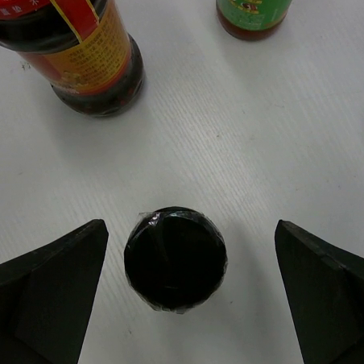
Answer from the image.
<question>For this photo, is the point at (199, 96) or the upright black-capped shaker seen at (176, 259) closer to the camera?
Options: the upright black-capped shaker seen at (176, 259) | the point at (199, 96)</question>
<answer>the upright black-capped shaker seen at (176, 259)</answer>
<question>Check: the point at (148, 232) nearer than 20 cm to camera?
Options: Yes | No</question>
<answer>Yes</answer>
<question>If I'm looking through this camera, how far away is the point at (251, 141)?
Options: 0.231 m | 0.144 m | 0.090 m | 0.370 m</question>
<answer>0.231 m</answer>
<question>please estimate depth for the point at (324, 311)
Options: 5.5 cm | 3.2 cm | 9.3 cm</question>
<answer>9.3 cm</answer>
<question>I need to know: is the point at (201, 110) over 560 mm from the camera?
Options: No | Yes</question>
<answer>No</answer>
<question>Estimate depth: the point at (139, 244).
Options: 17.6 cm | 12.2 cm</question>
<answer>12.2 cm</answer>
